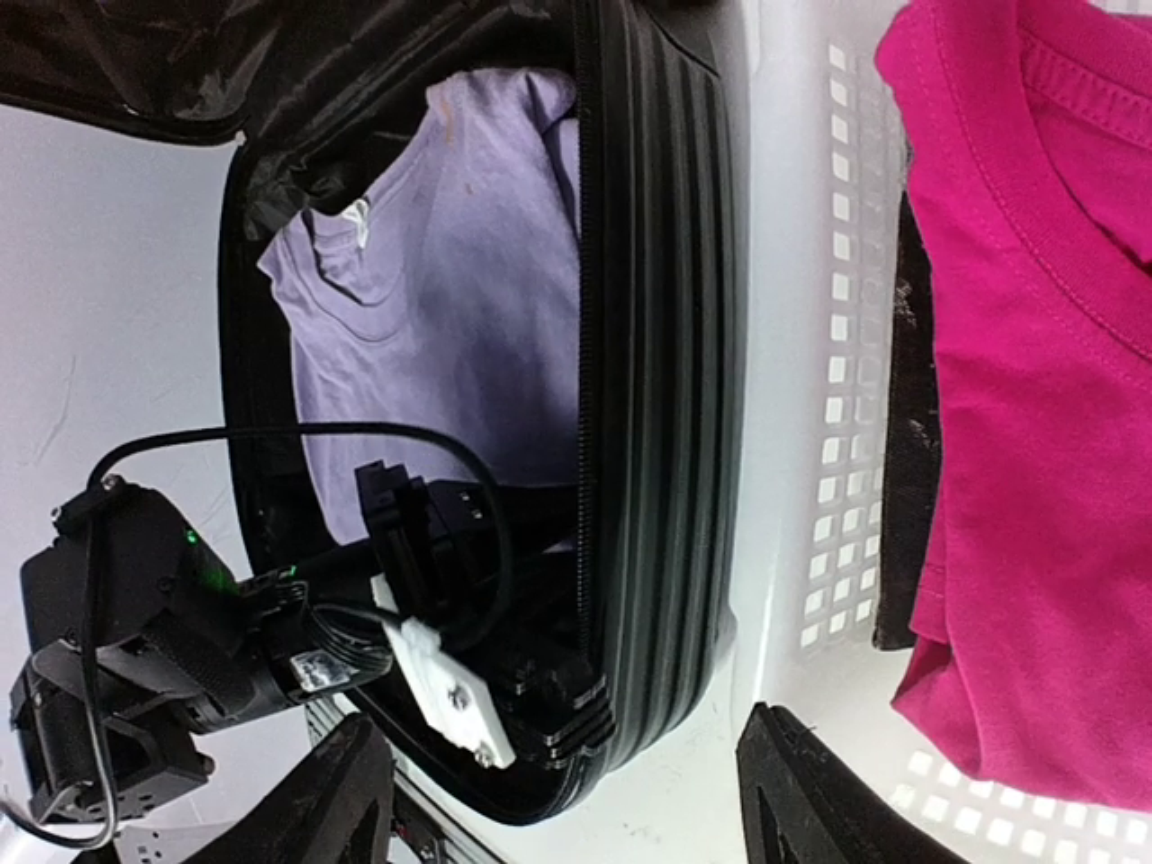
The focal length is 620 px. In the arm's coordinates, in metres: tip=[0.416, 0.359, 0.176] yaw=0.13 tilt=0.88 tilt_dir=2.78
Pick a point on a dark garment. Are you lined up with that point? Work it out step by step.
Dark garment: pixel (913, 400)
Where the gripper would land, going straight down: (789, 612)
Error right in the image ≈ 0.020 m
Error up in the image ≈ 0.053 m
Image right, in the arm's axes = (cos(yaw), sin(yaw)) = (cos(0.13), sin(0.13)) = (0.992, 0.130)
Image up, in the arm's axes = (-sin(yaw), cos(yaw)) = (-0.130, 0.992)
Move = error right × image right + error up × image up = 0.020 × (0.992, 0.130) + 0.053 × (-0.130, 0.992) = (0.013, 0.055) m
New position = tip + move = (0.416, 0.359) + (0.013, 0.055) = (0.429, 0.414) m
Distance to move = √(0.013² + 0.055²) = 0.057 m
Lined up (within 0.02 m)? 0.057 ≥ 0.02, so no
